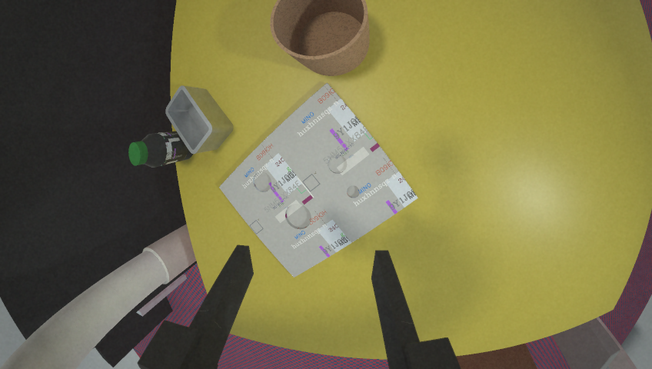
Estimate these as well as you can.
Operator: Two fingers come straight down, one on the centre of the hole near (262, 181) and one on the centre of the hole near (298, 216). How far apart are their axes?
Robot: About 6 centimetres
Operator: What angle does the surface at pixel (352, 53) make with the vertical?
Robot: About 0°
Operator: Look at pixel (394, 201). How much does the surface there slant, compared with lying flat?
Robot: About 0°
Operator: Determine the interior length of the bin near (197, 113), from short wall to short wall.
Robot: About 8 centimetres
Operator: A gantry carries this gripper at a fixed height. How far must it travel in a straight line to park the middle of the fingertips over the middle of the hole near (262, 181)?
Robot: About 11 centimetres
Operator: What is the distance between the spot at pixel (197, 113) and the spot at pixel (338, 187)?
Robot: About 23 centimetres
